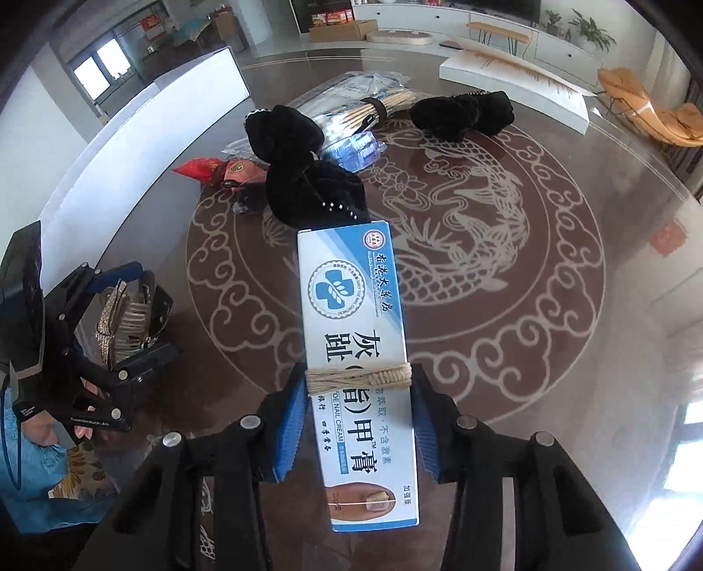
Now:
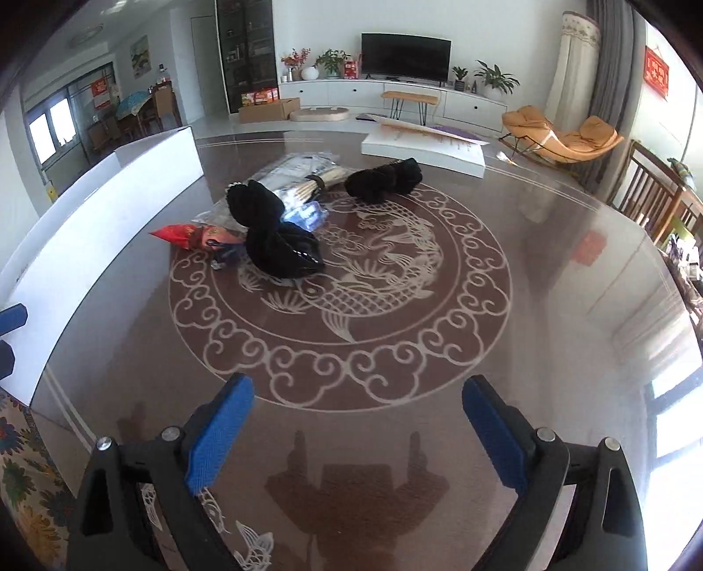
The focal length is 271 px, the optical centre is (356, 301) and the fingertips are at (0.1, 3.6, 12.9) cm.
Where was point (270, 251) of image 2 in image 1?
[292, 197]
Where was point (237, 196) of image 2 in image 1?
[257, 126]
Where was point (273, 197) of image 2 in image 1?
[309, 126]
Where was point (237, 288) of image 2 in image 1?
[258, 240]
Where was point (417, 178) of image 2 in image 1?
[507, 118]
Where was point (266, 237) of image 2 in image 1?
[290, 179]
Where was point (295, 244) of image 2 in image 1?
[326, 192]
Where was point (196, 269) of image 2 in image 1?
[219, 211]
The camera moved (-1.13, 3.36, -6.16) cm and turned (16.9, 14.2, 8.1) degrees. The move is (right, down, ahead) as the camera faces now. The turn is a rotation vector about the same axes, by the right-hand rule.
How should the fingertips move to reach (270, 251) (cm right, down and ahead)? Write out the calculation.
Match in image 1: (292, 197)
Lens distortion: small
Corrected for the turn = (292, 197) rotated by (-16.9, -14.2, -8.1) degrees = (212, 291)
Shift in x = 212 − 270 = -58 px
Pixels from centre = 212 − 356 = -144 px
Depth = (focal length × move right − pixels from centre × move ahead) ÷ shift = (271 × (-1.13) − (-144) × (-6.16)) ÷ (-58) = (-306.23 − 887.04) ÷ (-58) = -1193.27 ÷ (-58) = 20.6 cm
Right of the camera ≈ -6.8 cm
Down from the camera ≈ -4.0 cm
From the fingertips = (right, down, depth) − fingertips = (-6.8, -4.0, 20.6) − (0.1, 3.6, 12.9) = (-6.9, -7.6, 7.7) cm
If I closed now, would that point be between the fingertips? no
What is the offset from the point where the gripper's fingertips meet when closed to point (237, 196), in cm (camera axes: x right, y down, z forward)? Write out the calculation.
Match in image 1: (257, 126)
Lens distortion: noticeable, but triangulation still works here
Corrected for the turn = (257, 126) rotated by (-16.9, -14.2, -8.1) degrees = (172, 228)
Shift in x = 172 − 237 = -65 px
Pixels from centre = 172 − 356 = -184 px
Depth = (focal length × move right − pixels from centre × move ahead) ÷ shift = (271 × (-1.13) − (-184) × (-6.16)) ÷ (-65) = (-306.23 − 1133.44) ÷ (-65) = -1439.67 ÷ (-65) = 22.1 cm
Right of the camera ≈ -11.1 cm
Down from the camera ≈ -9.8 cm
From the fingertips = (right, down, depth) − fingertips = (-11.1, -9.8, 22.1) − (0.1, 3.6, 12.9) = (-11.2, -13.4, 9.2) cm
If I closed now, would that point be between the fingertips? no
